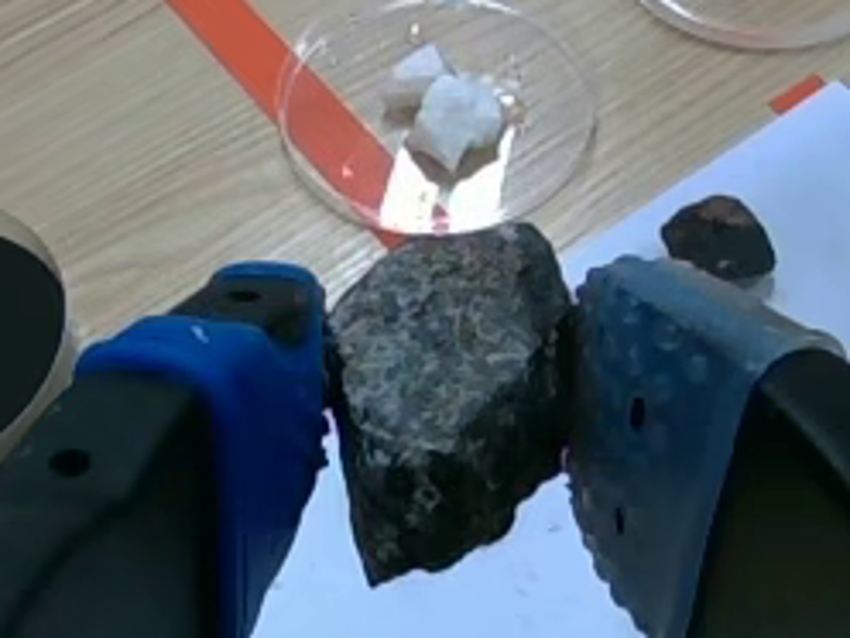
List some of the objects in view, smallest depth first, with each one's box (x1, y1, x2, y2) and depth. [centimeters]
1. white stone chunk: [408, 75, 507, 175], 37.4 cm
2. white stone chunk: [384, 45, 452, 117], 38.5 cm

